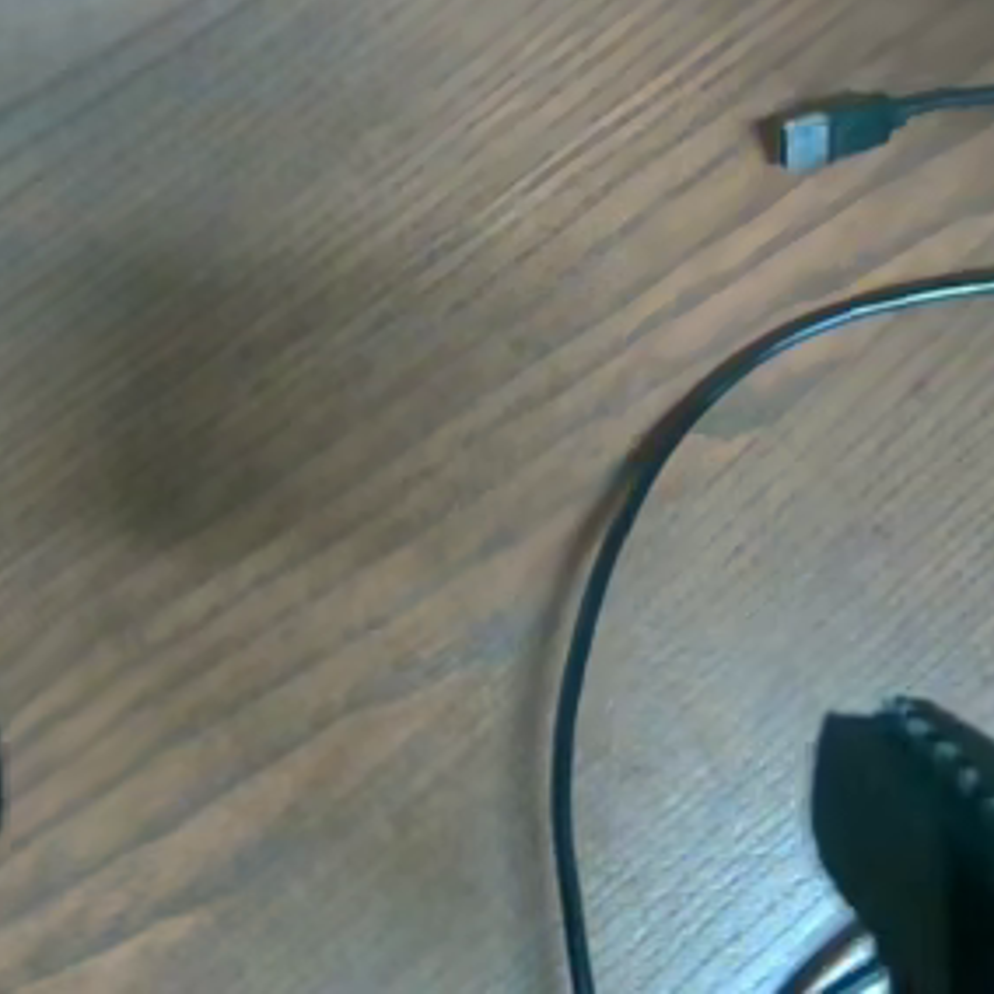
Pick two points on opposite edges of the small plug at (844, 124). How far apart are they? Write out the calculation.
True span ~ 3.6 cm
Opposite edges: (769, 150), (898, 107)
Span in the image = sqrt((898 - 769)**2 + (150 - 107)**2) = 136 px
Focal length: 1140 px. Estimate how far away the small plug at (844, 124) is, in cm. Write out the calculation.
Depth = focal length * true span / span in the image = 1140 * 3.6 / 136 = 30.2 cm
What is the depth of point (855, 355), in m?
0.28
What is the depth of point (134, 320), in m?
0.32
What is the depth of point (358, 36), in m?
0.33
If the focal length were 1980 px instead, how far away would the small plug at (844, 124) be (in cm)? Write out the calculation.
Depth = focal length * true span / span in the image = 1980 * 3.6 / 136 = 52.4 cm
